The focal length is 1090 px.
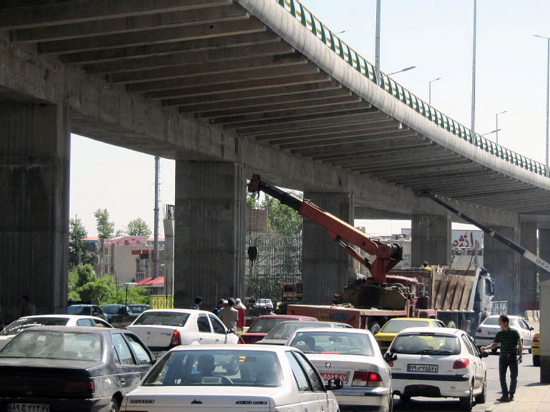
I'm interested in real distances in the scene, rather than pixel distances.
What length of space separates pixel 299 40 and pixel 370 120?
12330mm

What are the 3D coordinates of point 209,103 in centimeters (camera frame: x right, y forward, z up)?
(-220, 3694, 347)

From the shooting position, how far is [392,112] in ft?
134

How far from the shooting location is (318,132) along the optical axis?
4394cm

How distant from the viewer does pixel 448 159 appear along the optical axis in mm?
54419

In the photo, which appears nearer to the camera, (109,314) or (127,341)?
(127,341)

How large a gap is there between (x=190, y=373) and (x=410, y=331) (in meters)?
9.43

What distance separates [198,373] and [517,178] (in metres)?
55.0

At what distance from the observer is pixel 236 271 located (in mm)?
42803

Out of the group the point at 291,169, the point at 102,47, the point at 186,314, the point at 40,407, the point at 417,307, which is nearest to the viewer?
the point at 40,407

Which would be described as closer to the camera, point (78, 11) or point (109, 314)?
point (78, 11)

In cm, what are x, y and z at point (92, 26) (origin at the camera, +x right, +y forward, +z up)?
(-447, 2681, 440)

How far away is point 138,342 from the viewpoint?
14959mm

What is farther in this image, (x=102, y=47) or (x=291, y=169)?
(x=291, y=169)

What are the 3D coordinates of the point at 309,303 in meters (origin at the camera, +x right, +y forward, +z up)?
(1.85, 58.22, -5.19)

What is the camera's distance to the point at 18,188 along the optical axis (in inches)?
1140

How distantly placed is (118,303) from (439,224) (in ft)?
71.0

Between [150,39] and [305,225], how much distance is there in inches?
1168

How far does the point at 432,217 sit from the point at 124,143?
38543 millimetres

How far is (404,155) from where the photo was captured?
51796 mm

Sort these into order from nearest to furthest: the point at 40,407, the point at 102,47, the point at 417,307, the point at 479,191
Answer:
the point at 40,407, the point at 102,47, the point at 417,307, the point at 479,191

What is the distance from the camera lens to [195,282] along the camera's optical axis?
141 feet

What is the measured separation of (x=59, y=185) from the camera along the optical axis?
2924 centimetres
